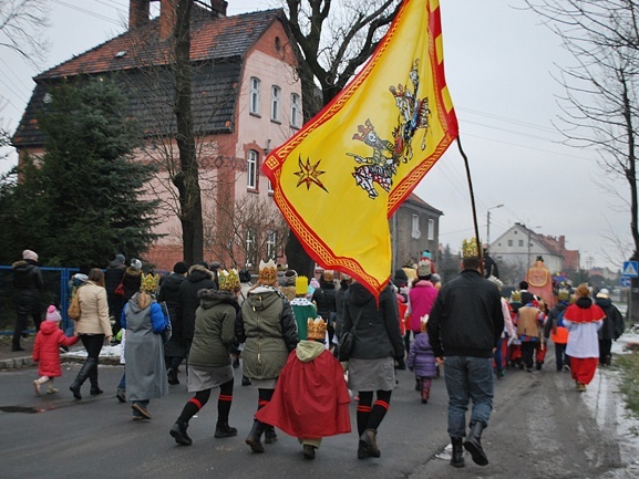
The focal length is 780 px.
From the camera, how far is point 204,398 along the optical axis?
794cm

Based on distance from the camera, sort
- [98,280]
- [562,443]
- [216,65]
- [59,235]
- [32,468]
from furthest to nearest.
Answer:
[216,65] → [59,235] → [98,280] → [562,443] → [32,468]

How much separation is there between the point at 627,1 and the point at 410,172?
375 centimetres

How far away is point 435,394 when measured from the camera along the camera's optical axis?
1221 centimetres

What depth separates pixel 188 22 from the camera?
19102mm

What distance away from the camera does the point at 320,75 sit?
822 inches

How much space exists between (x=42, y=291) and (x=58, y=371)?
326 inches

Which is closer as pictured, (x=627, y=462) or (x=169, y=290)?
(x=627, y=462)

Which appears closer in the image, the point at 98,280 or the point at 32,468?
the point at 32,468

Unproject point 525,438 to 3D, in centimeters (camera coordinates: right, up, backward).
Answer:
(234, -227, -882)

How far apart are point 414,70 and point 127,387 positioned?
4844 mm

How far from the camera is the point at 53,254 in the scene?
20.1 meters

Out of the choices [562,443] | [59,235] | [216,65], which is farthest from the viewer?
[216,65]

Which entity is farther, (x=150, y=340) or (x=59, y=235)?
(x=59, y=235)

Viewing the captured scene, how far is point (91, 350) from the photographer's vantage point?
34.5 feet

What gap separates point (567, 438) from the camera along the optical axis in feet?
29.3

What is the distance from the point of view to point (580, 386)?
13265 mm

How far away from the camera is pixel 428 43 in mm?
7641

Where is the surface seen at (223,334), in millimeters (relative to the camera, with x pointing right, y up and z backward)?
(-991, -979, -7996)

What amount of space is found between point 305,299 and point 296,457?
5.28 meters

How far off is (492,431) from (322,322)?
9.71 ft

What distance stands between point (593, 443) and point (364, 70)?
4.88m

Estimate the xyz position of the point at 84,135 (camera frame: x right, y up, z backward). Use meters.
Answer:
(-6.59, 2.92, -21.84)
